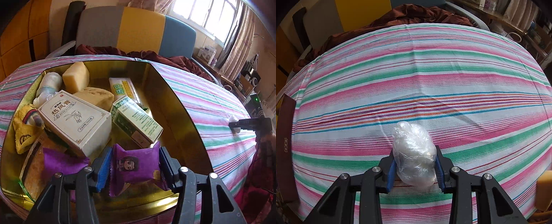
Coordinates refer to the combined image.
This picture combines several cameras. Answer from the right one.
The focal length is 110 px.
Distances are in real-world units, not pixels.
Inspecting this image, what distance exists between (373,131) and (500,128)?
0.602 ft

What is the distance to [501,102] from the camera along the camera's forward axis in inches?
5.57

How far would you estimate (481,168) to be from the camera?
0.351 feet

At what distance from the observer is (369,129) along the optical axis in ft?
0.45

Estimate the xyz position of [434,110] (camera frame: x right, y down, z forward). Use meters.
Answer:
(0.026, -0.002, 0.144)

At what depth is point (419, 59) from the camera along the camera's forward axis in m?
0.18

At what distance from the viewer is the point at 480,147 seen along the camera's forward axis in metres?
0.12

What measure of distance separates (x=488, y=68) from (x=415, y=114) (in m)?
0.18

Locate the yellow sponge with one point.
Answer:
(546, 189)

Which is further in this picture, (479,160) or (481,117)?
(481,117)

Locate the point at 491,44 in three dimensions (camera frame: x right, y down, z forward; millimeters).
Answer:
(218, -197, 209)

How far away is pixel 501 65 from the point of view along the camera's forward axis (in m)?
0.18

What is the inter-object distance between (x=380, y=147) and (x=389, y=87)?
0.09 m

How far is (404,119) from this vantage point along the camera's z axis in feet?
0.46

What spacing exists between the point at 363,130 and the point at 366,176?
0.08 meters

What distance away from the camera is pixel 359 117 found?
0.481 feet

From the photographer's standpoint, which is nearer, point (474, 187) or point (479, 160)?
point (474, 187)

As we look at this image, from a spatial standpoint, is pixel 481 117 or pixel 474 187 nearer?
pixel 474 187
